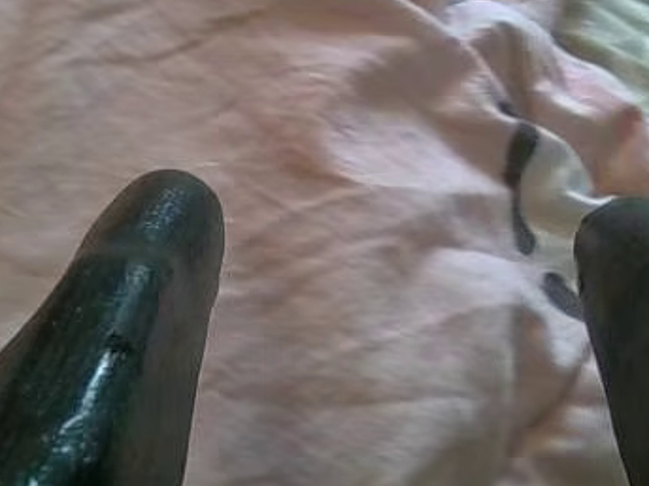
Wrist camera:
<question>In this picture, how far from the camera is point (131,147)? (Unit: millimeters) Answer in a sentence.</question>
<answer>As far as I can tell, point (131,147) is 164 mm from the camera.</answer>
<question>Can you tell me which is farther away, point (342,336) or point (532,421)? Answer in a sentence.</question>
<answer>Comparing point (532,421) and point (342,336), the more distant object is point (532,421).</answer>
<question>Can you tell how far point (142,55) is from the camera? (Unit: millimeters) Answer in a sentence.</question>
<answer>Seen from the camera, point (142,55) lies at a depth of 172 mm.</answer>
